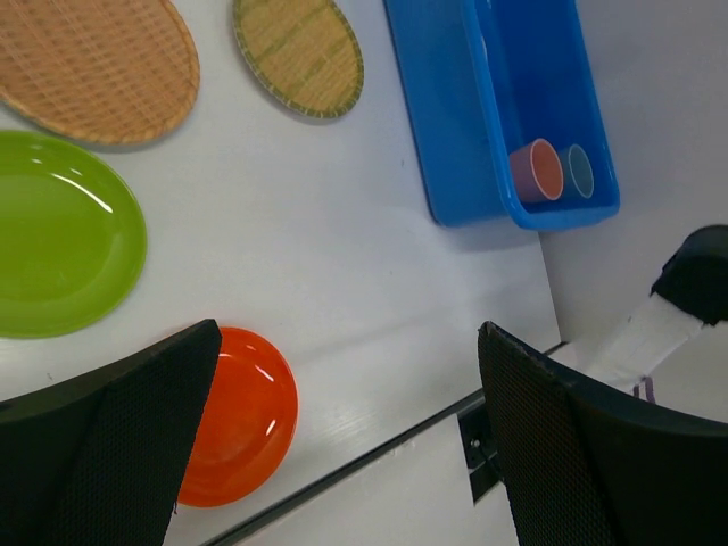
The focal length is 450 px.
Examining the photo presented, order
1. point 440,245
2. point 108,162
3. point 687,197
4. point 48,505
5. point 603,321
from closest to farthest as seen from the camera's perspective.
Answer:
point 48,505, point 108,162, point 440,245, point 687,197, point 603,321

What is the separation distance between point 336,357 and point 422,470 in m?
0.189

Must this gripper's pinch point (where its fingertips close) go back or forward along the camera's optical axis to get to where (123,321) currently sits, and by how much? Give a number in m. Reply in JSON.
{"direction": "forward", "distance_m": 0.212}

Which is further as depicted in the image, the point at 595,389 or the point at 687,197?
the point at 687,197

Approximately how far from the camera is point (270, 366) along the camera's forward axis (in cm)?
42.9

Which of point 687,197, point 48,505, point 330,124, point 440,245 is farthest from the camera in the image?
point 687,197

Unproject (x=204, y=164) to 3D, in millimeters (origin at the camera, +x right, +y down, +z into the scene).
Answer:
(-153, -108, 427)

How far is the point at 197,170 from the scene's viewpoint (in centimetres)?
42.2

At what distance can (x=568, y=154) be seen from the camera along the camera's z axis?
679 mm

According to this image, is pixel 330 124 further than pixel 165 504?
Yes

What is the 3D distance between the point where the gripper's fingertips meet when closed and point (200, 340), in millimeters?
46

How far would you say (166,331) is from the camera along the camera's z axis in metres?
0.383

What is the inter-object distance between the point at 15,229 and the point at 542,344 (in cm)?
76.6

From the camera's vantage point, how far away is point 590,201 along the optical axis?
0.719 metres

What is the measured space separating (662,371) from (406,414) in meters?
0.507

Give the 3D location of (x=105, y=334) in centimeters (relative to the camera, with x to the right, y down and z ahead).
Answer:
(-20.5, 4.6, 35.1)

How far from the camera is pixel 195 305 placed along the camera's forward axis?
15.83 inches

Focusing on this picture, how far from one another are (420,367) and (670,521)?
53.2 centimetres

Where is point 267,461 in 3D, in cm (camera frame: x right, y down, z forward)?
(-8.9, 17.0, 41.0)

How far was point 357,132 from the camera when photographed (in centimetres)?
57.3

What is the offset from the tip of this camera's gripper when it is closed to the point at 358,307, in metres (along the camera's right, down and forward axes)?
(0.000, 0.019, 0.381)

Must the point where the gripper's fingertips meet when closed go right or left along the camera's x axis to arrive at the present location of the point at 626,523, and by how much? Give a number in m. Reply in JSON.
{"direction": "right", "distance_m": 0.046}

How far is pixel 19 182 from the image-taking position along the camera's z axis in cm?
32.5

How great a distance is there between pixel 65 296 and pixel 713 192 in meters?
0.843

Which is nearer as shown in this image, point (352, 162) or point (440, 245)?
point (352, 162)

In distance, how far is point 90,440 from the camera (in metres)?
0.079

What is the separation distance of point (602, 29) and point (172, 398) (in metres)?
0.896
